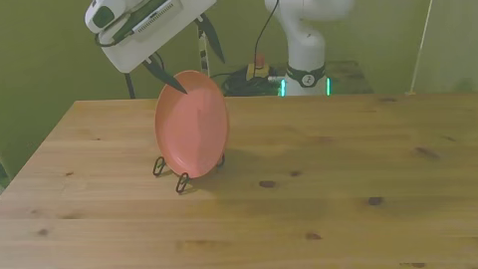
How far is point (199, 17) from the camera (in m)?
0.631
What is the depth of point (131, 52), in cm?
61.1
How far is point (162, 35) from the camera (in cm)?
61.6
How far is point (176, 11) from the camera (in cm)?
60.6
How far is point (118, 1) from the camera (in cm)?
54.7
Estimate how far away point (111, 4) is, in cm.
54.9
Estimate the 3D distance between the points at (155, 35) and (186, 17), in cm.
5.6
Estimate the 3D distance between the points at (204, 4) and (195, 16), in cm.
2.7
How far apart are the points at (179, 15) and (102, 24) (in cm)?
11.8
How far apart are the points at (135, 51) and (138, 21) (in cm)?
4.7
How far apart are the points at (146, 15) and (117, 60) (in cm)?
8.4
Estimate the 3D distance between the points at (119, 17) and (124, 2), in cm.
2.5
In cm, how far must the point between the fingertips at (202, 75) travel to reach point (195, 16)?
10.9
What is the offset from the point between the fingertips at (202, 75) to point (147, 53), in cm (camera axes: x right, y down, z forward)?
-7.9, -2.6, -7.4
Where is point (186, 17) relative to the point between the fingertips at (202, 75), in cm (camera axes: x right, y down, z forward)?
-1.6, -8.1, -8.0
